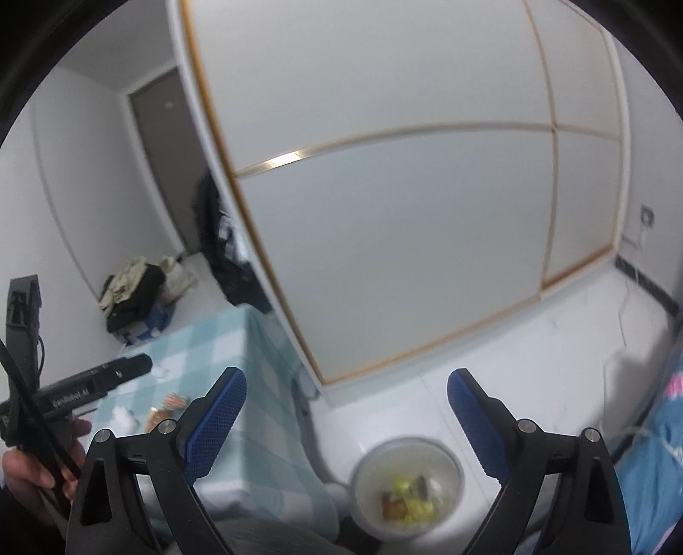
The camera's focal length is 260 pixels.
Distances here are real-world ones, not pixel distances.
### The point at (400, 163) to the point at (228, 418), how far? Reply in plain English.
A string stretched from the point at (400, 163) to the point at (228, 418) would measure 460 millimeters.

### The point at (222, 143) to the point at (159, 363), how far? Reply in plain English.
A string stretched from the point at (222, 143) to the point at (159, 363) would measure 454 millimeters.

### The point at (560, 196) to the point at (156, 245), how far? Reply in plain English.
A string stretched from the point at (560, 196) to the point at (156, 245) would measure 2822 millimeters.

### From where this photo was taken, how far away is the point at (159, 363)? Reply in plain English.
The estimated depth of the point at (159, 363) from the camera is 448 millimeters.

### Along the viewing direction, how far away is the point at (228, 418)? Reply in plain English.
The picture puts the point at (228, 418) at a depth of 90 millimeters.

